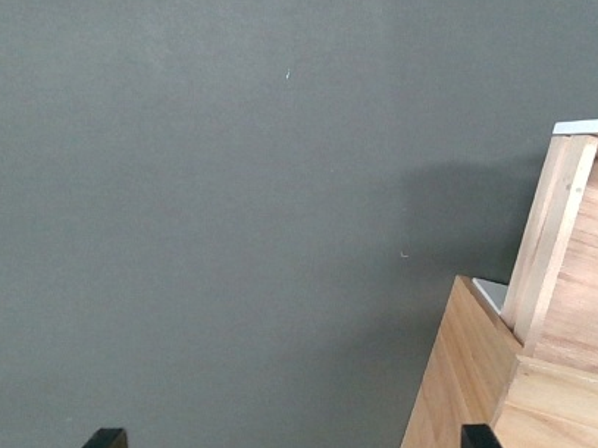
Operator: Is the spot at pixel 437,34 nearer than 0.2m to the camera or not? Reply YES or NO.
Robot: NO
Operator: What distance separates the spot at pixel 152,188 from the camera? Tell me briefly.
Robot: Close to 0.570m.
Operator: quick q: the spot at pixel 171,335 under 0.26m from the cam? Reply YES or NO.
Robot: NO
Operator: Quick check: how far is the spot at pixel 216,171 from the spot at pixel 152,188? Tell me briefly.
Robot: Roughly 0.067m.
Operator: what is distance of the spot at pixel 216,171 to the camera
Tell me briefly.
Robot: Looks like 0.561m.
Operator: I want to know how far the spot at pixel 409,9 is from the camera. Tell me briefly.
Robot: 0.519m.
